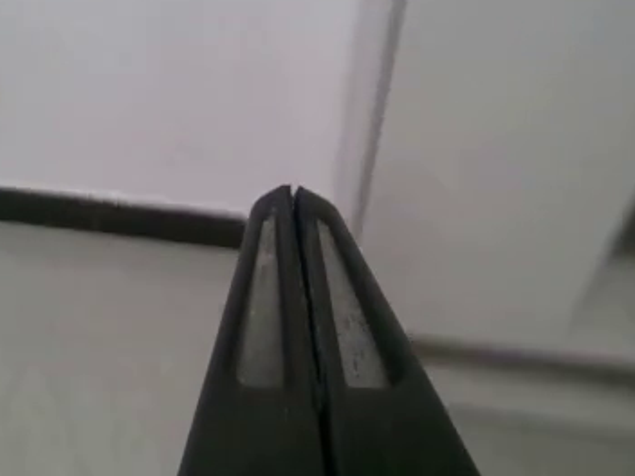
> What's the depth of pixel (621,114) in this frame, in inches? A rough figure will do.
18 inches
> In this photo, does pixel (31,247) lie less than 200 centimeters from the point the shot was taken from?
yes
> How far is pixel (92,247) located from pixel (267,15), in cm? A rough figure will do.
40 centimeters
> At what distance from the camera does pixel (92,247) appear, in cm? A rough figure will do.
79 centimeters
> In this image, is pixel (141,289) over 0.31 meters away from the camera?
yes
